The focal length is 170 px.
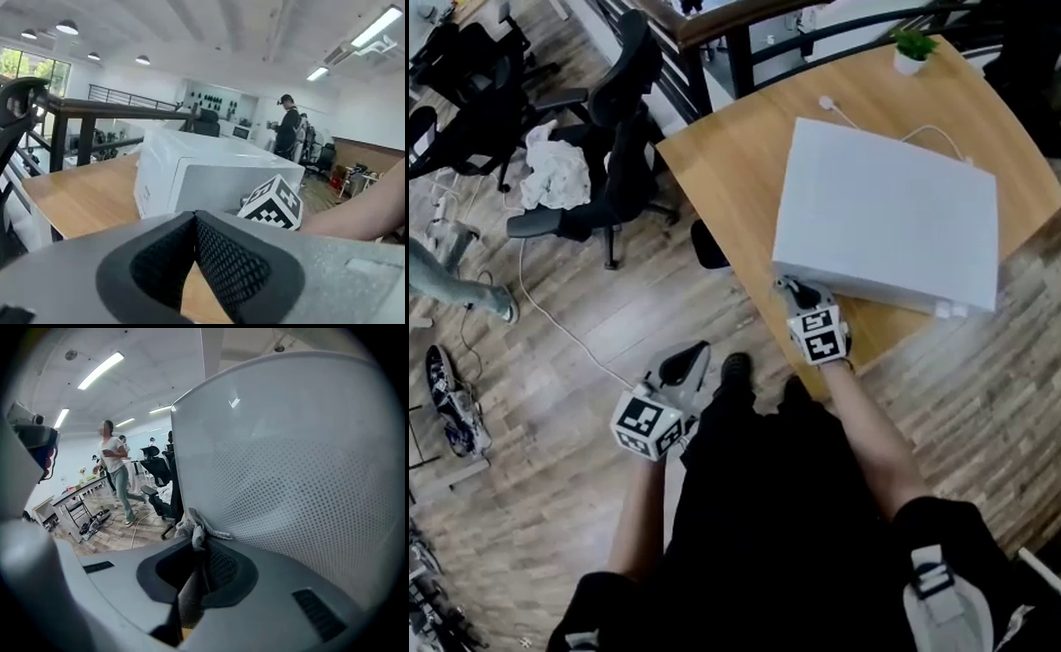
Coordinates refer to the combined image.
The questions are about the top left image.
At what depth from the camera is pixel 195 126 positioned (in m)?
2.052

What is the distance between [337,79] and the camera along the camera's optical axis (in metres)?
4.190

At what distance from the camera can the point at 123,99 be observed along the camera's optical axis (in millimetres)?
5569

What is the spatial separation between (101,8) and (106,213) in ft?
18.719

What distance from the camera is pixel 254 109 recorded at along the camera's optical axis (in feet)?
16.740

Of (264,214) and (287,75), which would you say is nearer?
(264,214)

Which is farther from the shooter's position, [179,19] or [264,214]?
[179,19]

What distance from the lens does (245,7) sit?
2705 millimetres

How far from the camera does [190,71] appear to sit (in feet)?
16.863

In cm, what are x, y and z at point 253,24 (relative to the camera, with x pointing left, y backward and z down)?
(-132.6, -331.0, -335.3)

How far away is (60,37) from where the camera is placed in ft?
12.443

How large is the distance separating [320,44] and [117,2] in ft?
17.500

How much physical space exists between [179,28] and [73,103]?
545.0cm

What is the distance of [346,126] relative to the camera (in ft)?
12.848

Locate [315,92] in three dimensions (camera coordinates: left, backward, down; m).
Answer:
(-3.575, -4.526, -2.038)

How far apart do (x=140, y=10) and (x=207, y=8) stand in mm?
1995

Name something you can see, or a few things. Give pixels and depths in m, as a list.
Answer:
- microwave [196, 173]: 0.302 m

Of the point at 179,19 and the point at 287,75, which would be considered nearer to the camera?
the point at 179,19
